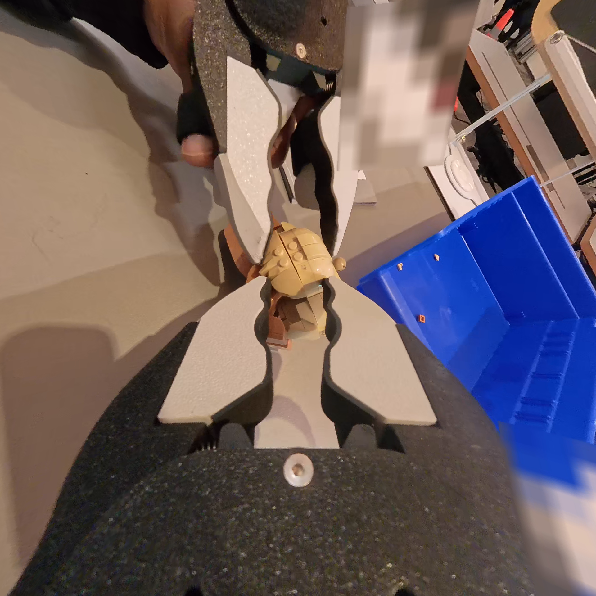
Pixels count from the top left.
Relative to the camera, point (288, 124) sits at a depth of 17 centimeters.
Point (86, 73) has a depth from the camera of 19 centimeters.
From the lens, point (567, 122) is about 172 centimeters away.
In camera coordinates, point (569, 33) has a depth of 33 centimeters.
